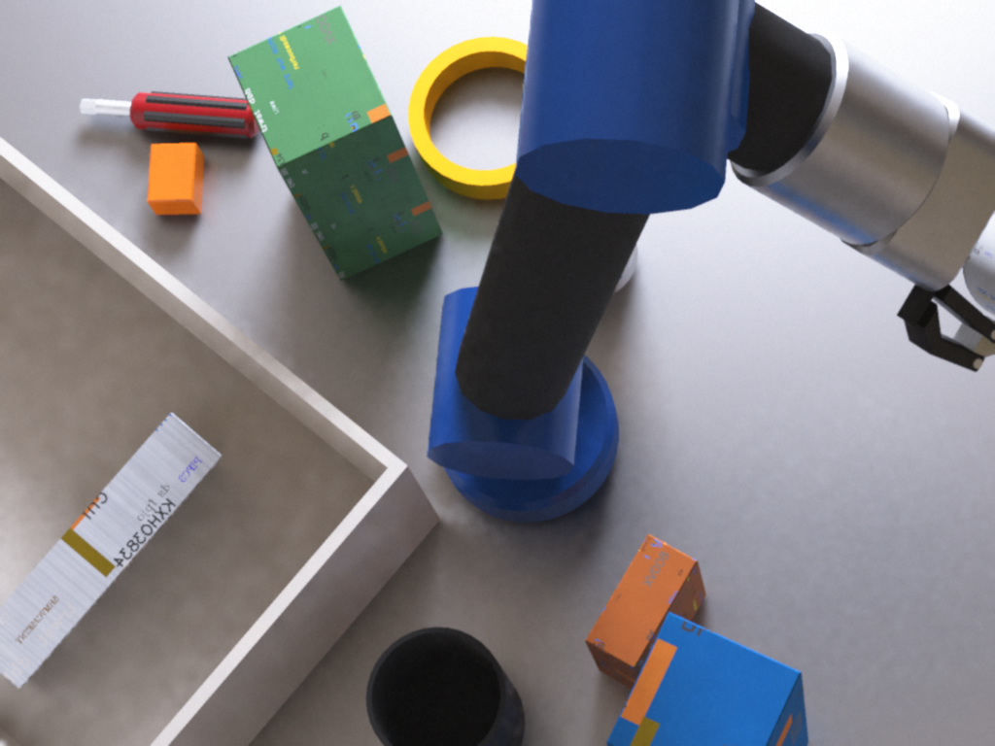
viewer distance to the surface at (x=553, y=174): 1.02 metres
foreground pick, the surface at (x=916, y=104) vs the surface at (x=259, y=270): the surface at (x=916, y=104)
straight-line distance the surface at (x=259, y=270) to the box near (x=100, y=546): 0.22 metres
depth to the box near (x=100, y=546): 1.47 metres
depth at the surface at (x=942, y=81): 1.59 metres
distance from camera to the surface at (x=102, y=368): 1.60 metres
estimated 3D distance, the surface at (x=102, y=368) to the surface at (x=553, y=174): 0.64 metres
